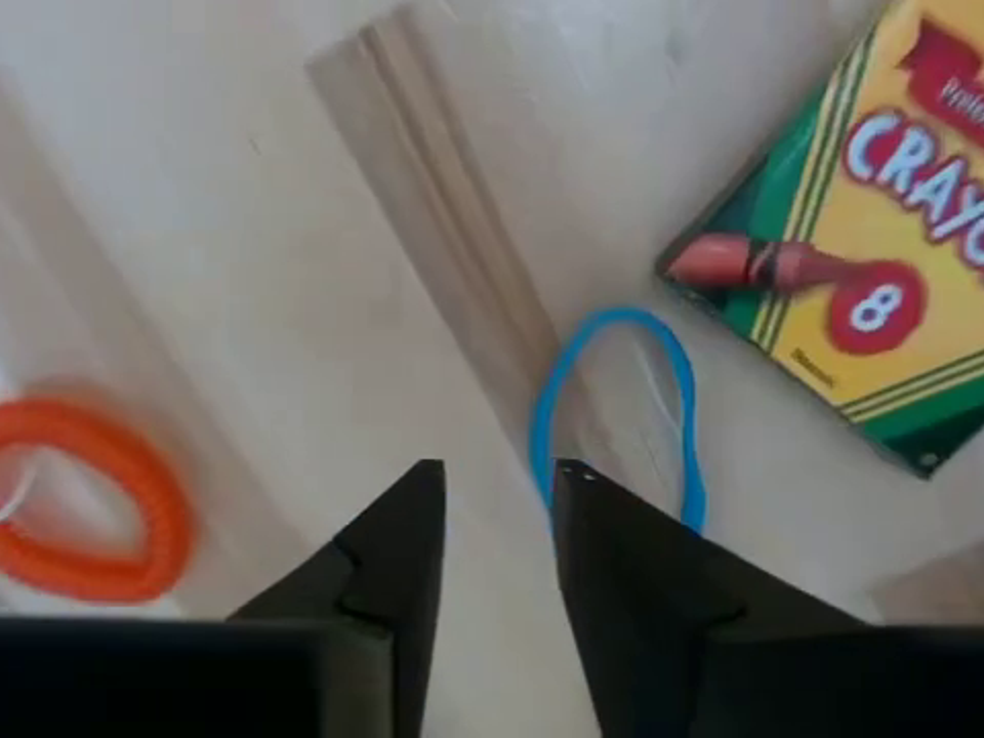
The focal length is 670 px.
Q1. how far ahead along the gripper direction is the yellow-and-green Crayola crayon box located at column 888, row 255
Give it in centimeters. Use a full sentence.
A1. Along the tool axis, the yellow-and-green Crayola crayon box located at column 888, row 255 sits beyond the tool tip by 2.3 centimeters.

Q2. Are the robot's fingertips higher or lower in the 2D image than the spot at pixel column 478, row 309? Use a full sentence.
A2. In the 2D image, the robot's fingertips appear lower than the spot at pixel column 478, row 309.

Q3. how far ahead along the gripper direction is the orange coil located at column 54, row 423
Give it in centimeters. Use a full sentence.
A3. Along the tool axis, the orange coil located at column 54, row 423 sits beyond the tool tip by 3.4 centimeters.

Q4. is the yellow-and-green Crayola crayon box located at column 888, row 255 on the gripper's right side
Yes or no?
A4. Yes.

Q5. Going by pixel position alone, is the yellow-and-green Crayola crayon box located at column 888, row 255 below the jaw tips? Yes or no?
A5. No.

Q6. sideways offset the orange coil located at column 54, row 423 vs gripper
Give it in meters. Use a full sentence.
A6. Measured sideways from the fingers, the position of the orange coil located at column 54, row 423 is 0.093 meters left.

